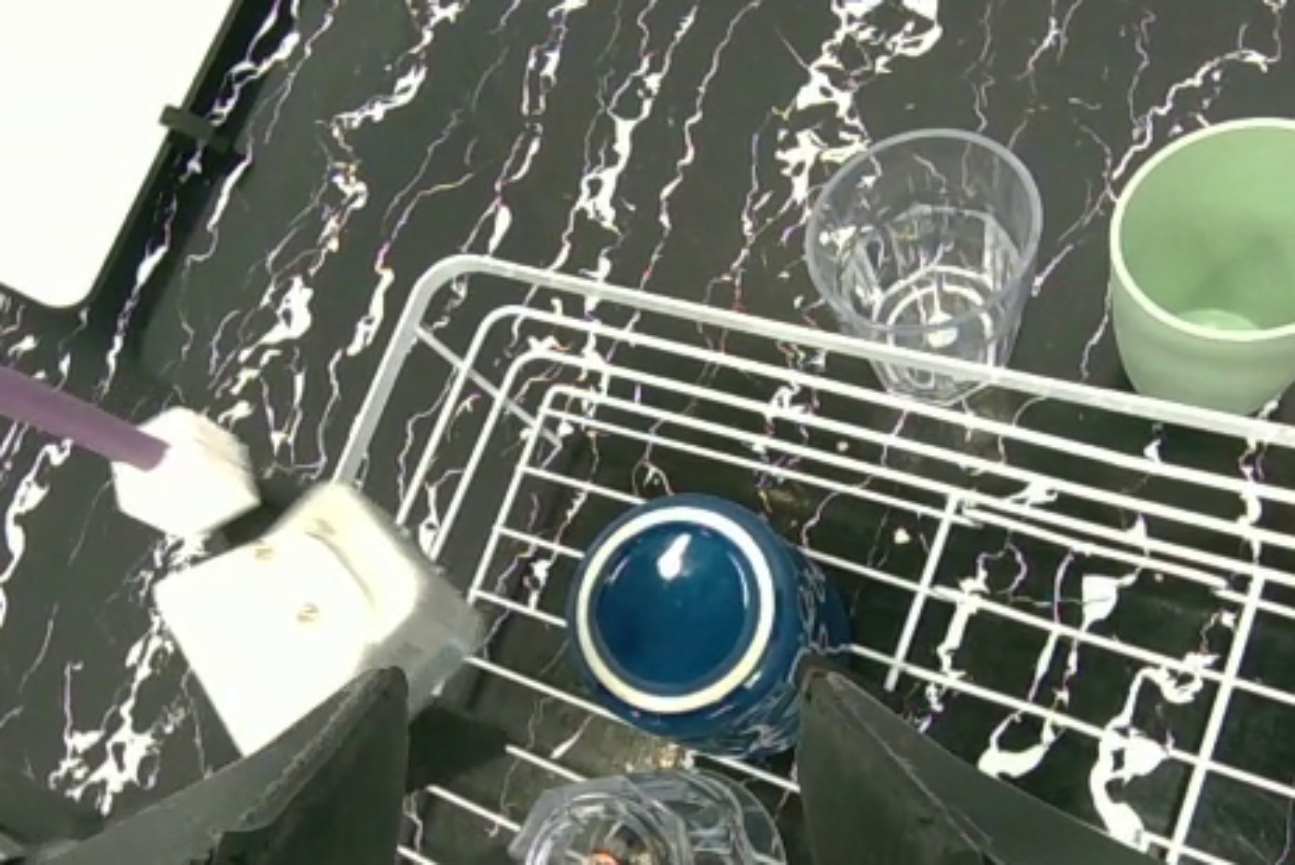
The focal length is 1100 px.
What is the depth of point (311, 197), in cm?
63.5
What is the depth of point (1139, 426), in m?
0.44
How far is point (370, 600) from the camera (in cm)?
20.0
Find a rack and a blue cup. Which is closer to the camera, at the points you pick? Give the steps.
Rack: pixel (1215, 656), depth ≈ 40.5 cm
Blue cup: pixel (697, 608), depth ≈ 36.8 cm
Comparison: 36.8 < 40.5
Closer: blue cup
